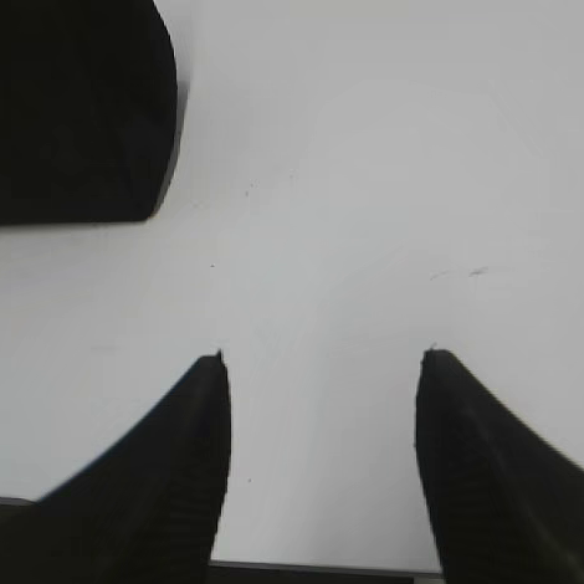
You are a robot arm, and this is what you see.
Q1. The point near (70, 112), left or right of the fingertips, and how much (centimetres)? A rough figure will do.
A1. 13 cm to the left

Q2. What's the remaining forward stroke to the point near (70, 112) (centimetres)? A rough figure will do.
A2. 24 cm

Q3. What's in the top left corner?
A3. It's a black object with a straight lower edge, only partly in view and too dark to identify.

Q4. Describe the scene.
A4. A plain, pale surface with a few small dark marks fills most of the view. Two dark gripper fingers reach in from the bottom corners, and a black object is cut off at the upper left. Nothing is held between the fingers.

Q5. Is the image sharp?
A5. No, it looks rather soft and low in detail, especially in the dark areas.

